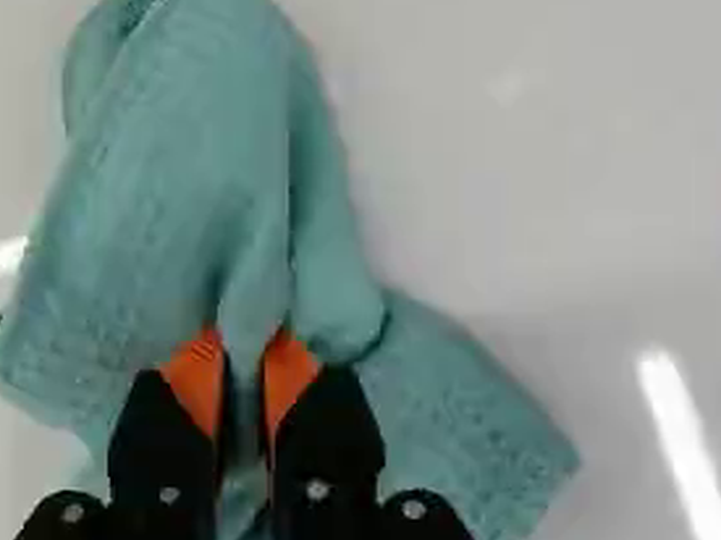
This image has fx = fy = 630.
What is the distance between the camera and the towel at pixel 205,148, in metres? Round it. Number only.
0.18

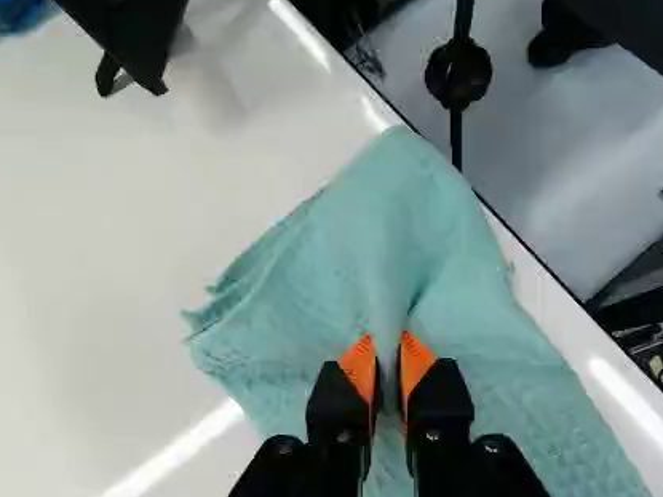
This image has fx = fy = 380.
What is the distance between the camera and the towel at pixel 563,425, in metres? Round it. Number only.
0.16

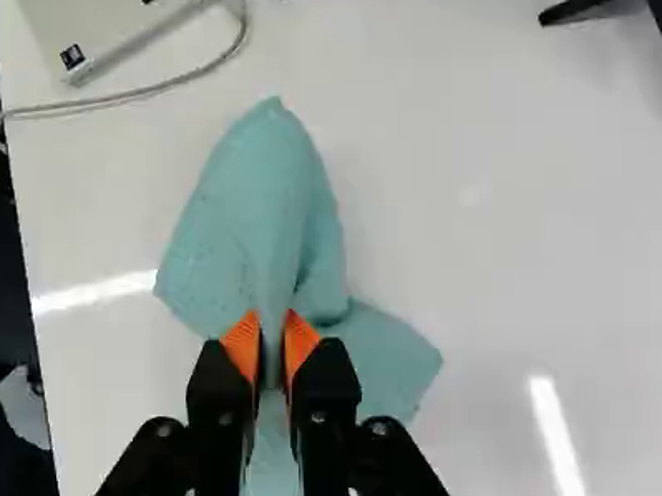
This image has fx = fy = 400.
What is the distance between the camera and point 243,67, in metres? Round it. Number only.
0.32

